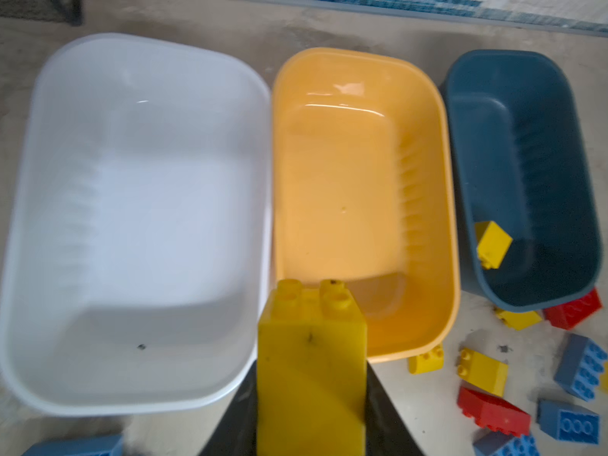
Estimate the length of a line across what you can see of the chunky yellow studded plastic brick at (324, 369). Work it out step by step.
True size ≈ 3.2 cm
Edge pixels: (256, 369), (366, 370)
Size in the image = √((366 − 256)² + (370 − 369)²) = 110 px
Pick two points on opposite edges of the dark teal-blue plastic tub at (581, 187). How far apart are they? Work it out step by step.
True size ≈ 24.6 cm
Edge pixels: (504, 50), (540, 309)
Size in the image = √((540 − 504)² + (309 − 50)²) = 261 px
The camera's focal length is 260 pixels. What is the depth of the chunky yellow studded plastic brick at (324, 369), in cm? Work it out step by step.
Distance = focal length × true size ÷ size in the image = 260 × 3.2 ÷ 110 = 7.6 cm
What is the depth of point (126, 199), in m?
0.24
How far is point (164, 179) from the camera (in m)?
0.24
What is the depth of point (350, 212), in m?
0.28
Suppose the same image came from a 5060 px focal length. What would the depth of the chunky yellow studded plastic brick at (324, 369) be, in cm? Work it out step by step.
Distance = focal length × true size ÷ size in the image = 5060 × 3.2 ÷ 110 = 147.2 cm
